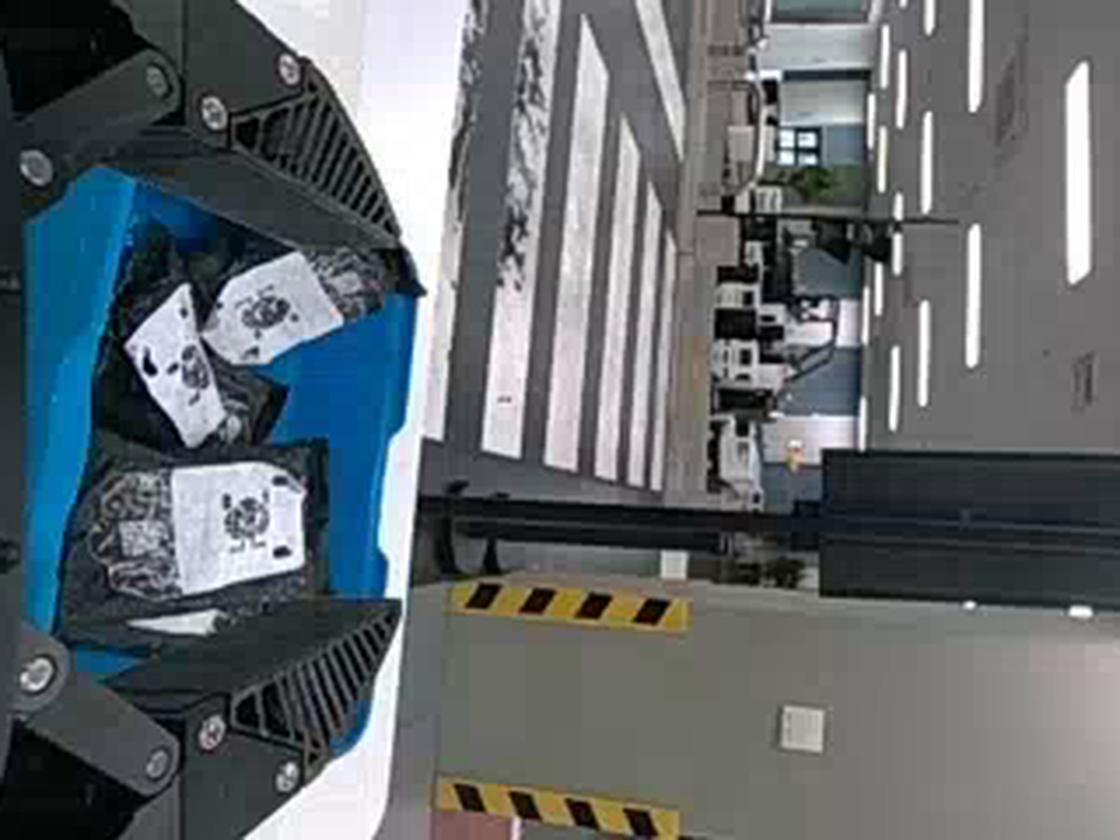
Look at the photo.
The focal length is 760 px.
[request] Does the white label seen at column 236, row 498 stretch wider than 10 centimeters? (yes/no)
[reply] no
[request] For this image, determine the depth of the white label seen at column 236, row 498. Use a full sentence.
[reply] Along the camera's viewing axis, the white label seen at column 236, row 498 is 367 millimeters out.
